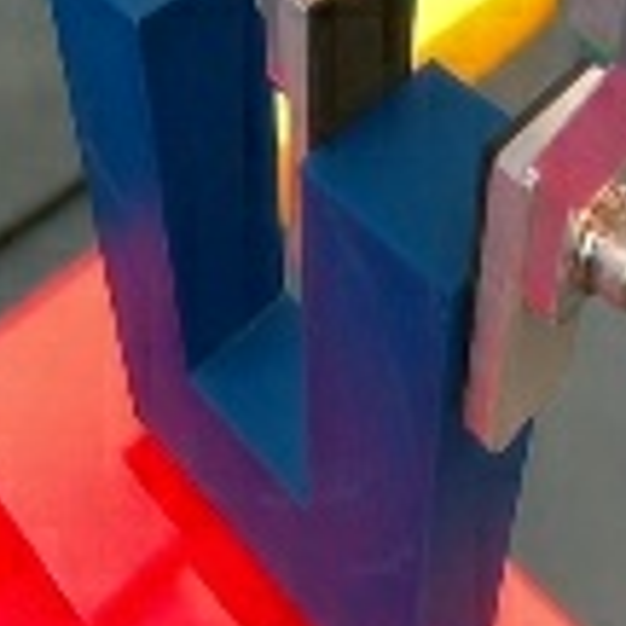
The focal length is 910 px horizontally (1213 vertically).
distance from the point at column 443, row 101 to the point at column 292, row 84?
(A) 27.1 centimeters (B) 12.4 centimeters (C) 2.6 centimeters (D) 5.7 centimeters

C

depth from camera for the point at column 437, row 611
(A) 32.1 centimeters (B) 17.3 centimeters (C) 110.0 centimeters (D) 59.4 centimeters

B

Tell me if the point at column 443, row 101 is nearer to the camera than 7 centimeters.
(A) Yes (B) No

B

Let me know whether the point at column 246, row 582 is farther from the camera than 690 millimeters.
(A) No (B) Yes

A

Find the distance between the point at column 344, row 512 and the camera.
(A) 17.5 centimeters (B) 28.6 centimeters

A

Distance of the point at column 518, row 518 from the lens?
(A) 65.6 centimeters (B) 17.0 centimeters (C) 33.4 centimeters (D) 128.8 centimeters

C

